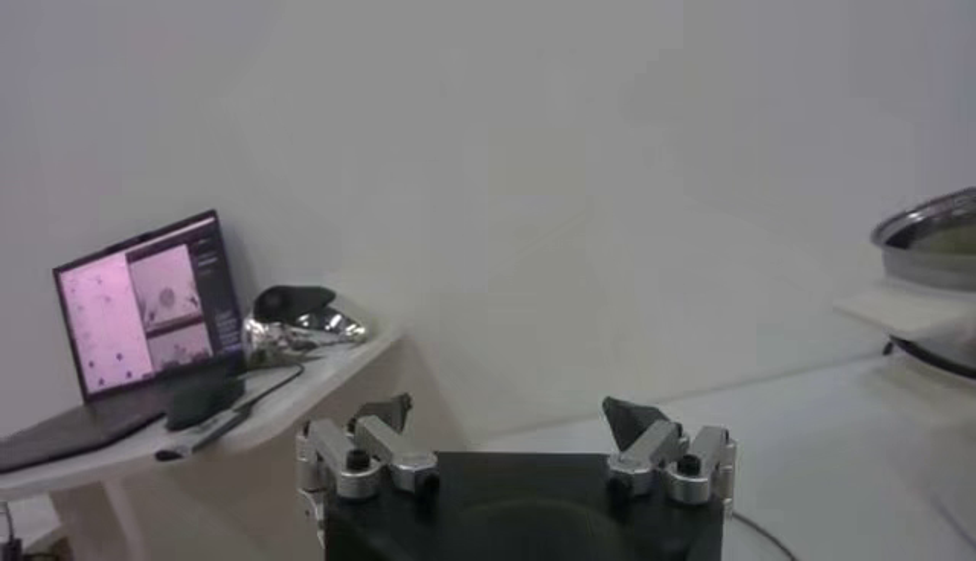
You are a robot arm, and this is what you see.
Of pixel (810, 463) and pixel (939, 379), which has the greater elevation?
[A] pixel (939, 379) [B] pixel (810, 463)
[A] pixel (939, 379)
